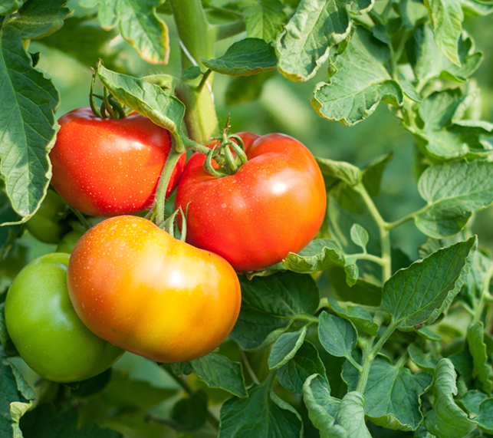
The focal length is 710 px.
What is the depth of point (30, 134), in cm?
34.0
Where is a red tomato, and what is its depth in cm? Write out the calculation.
Position in the image: (152, 291)
Endpoints: (71, 255), (232, 326)
Size in pixels = √((232 - 71)² + (326 - 255)²) = 176 px
Physical size ≈ 8.3 cm
Distance from the camera = focal length × physical size / size in pixels = 710 × 8.3 / 176 = 33.5 cm
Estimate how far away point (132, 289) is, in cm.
32.9
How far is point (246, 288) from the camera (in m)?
0.399
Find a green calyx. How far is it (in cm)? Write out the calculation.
Position in the image: (106, 102)
Endpoints: (93, 69), (114, 118)
Size in pixels = √((114 - 93)² + (118 - 69)²) = 53 px
Physical size ≈ 2.8 cm
Distance from the camera = focal length × physical size / size in pixels = 710 × 2.8 / 53 = 37.5 cm
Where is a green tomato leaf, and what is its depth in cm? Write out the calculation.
Position in the image: (357, 81)
Endpoints: (332, 120), (382, 43)
Size in pixels = √((382 - 332)² + (120 - 43)²) = 92 px
Physical size ≈ 4.8 cm
Distance from the camera = focal length × physical size / size in pixels = 710 × 4.8 / 92 = 37.0 cm
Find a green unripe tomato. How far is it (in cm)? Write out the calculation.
Position in the image: (54, 325)
Endpoints: (23, 270), (84, 379)
Size in pixels = √((84 - 23)² + (379 - 270)²) = 125 px
Physical size ≈ 6.4 cm
Distance from the camera = focal length × physical size / size in pixels = 710 × 6.4 / 125 = 36.4 cm
